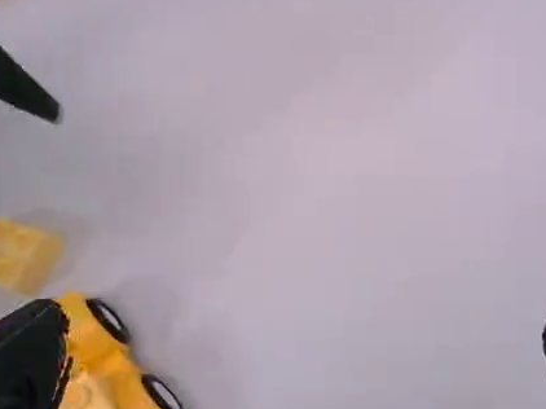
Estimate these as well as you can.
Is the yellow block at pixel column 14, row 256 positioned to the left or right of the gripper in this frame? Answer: Pretty sure it's left.
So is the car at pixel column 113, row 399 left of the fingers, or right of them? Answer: That's left.
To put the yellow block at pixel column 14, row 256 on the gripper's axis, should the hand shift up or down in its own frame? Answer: It's down in the gripper's frame.
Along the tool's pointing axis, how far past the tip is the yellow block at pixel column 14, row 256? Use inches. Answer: About 5.4 inches along the axis.
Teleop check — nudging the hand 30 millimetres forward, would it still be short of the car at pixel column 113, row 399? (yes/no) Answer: yes
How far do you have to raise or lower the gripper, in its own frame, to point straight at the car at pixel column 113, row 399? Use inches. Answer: Move the gripper 4.2 inches down.
